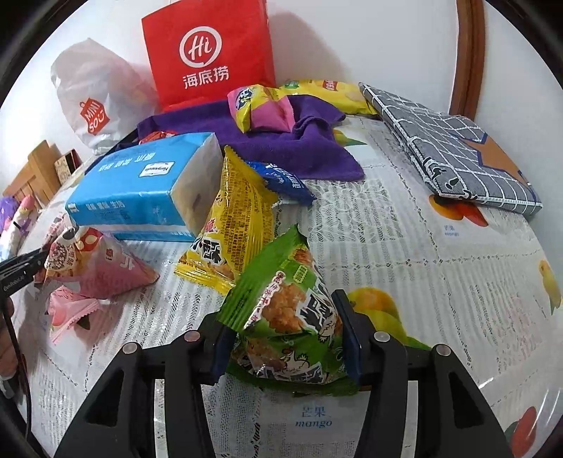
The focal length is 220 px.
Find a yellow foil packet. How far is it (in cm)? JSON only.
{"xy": [237, 229], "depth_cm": 11.5}
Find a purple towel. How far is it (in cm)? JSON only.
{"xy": [308, 152], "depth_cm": 18.4}
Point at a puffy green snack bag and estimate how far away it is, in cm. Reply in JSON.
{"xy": [280, 309], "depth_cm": 8.1}
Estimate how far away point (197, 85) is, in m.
0.298
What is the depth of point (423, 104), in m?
0.376
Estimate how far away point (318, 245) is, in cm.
15.2
